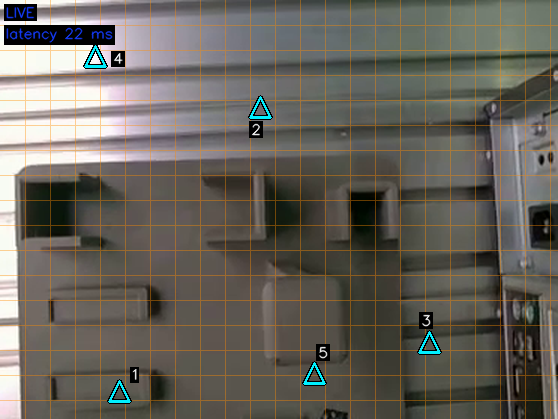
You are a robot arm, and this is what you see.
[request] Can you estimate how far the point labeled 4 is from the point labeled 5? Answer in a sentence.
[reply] The distance from the point labeled 5 to the point labeled 4 is 22.2 centimeters.
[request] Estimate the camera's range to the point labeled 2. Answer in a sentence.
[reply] In camera coordinates, the point labeled 2 has a depth of 34.9 centimeters.
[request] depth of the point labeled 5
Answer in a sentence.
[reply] From the lens, the point labeled 5 is about 33.8 centimeters away.
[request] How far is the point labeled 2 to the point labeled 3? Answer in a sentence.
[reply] Measured in 3D, the distance from the point labeled 2 to the point labeled 3 is 17.0 centimeters.
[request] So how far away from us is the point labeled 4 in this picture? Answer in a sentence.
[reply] The picture puts the point labeled 4 at a depth of 34.5 centimeters.
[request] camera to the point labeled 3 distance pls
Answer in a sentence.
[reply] The picture puts the point labeled 3 at a depth of 35.0 centimeters.
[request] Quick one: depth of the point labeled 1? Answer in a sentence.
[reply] The camera is separated from the point labeled 1 by 32.1 centimeters.
